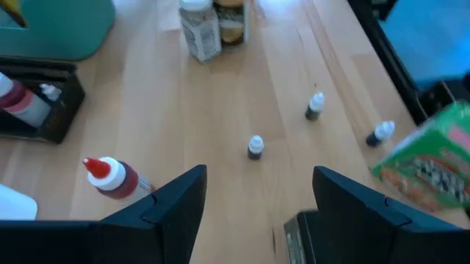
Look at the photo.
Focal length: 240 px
Relative to where the jaws point in the wrist view, the red-capped bottle at x=116, y=180 is 56 mm down.
Laterally, the white-capped bottle at x=382, y=133 lies away from the gripper tips by 169 mm to the right.
The red-capped bottle at x=116, y=180 appears at a camera distance of 211 mm.
The side offset from the fingertips to the red-capped bottle at x=116, y=180 works out to 118 mm to the left.
Along where the gripper points, the separation between its tips and the ribbed white cap at x=257, y=145 is 164 mm.
